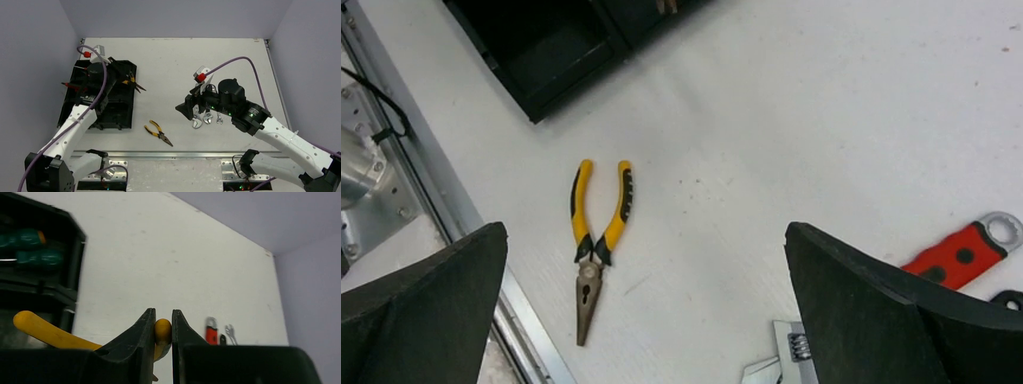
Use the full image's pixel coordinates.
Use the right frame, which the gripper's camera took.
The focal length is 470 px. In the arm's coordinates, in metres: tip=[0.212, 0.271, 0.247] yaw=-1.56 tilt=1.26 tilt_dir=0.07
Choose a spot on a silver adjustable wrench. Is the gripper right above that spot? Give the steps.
Silver adjustable wrench: at (776, 378)
Spot straight below the gripper: (700, 315)
Offset right in the image ~ 0.055 m
Offset up in the image ~ -0.048 m
Image right, in the arm's axes = (cos(yaw), sin(yaw)) = (cos(-1.56), sin(-1.56)) = (0.011, -1.000)
Image up, in the arm's axes = (-sin(yaw), cos(yaw)) = (1.000, 0.011)
Move = offset right * image right + offset up * image up = 0.055 * (0.011, -1.000) + (-0.048) * (1.000, 0.011) = (-0.047, -0.056) m
Target = tip + move = (0.212, 0.271) + (-0.047, -0.056) = (0.165, 0.215) m
Distance to move = sqrt((-0.047)**2 + (-0.056)**2) = 0.073 m
Lined up (within 0.02 m)? 0.073 >= 0.02, so no
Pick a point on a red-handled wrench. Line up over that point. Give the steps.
Red-handled wrench: at (958, 254)
Spot straight below the gripper: (700, 315)
Offset right in the image ~ 0.201 m
Offset up in the image ~ 0.038 m
Image right, in the arm's axes = (cos(yaw), sin(yaw)) = (cos(-1.56), sin(-1.56)) = (0.011, -1.000)
Image up, in the arm's axes = (-sin(yaw), cos(yaw)) = (1.000, 0.011)
Move = offset right * image right + offset up * image up = 0.201 * (0.011, -1.000) + 0.038 * (1.000, 0.011) = (0.040, -0.201) m
Target = tip + move = (0.212, 0.271) + (0.040, -0.201) = (0.252, 0.070) m
Distance to move = sqrt(0.040**2 + (-0.201)**2) = 0.205 m
Lined up before moving (within 0.02 m)? 0.205 >= 0.02, so no
